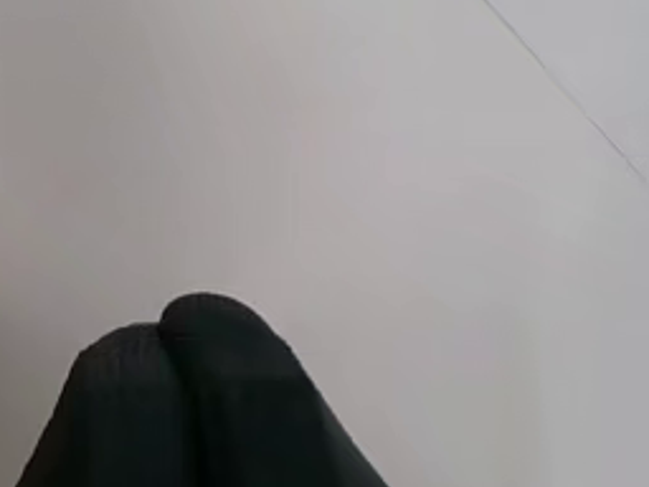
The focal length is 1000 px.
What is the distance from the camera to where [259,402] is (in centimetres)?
7.1

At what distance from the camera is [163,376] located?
7.6 cm

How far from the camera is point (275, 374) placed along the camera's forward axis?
0.075 m

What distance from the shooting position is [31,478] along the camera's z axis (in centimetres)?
6.6

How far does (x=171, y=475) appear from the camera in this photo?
6.6 cm
